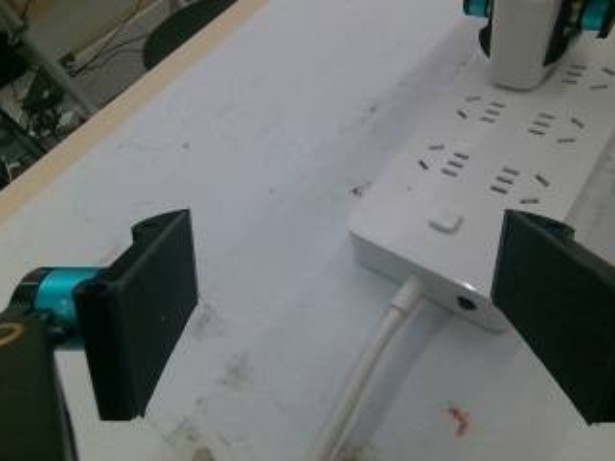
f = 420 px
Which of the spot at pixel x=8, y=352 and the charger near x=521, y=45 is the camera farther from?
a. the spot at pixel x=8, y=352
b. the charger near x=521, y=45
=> b
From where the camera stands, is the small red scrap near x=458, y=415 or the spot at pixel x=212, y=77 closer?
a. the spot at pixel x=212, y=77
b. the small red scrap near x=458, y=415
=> b
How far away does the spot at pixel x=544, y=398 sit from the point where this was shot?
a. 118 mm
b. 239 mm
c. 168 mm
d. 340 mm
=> c
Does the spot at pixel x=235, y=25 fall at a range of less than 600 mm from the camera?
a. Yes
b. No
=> a
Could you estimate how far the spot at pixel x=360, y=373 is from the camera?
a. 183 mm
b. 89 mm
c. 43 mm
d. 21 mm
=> a
